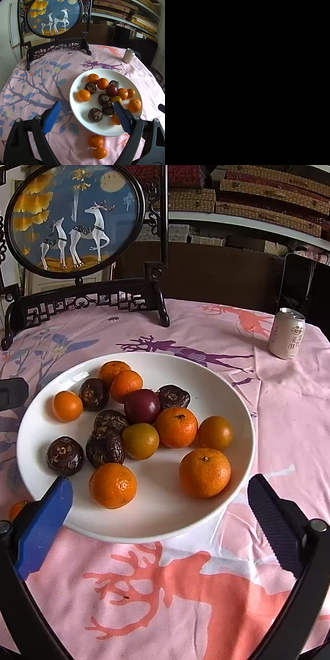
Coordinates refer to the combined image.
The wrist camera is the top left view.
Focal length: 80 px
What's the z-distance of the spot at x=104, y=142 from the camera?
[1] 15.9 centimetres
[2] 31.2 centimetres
1
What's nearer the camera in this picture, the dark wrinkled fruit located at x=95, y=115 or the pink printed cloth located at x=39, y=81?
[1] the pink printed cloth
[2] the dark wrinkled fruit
2
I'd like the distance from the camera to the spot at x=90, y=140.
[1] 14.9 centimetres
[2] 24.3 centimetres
1
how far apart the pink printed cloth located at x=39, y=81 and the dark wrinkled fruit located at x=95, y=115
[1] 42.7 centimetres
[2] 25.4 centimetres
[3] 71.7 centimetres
2
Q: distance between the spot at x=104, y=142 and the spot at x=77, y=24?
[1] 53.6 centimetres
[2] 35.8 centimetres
1
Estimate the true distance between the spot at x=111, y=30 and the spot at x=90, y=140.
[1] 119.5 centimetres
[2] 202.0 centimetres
1
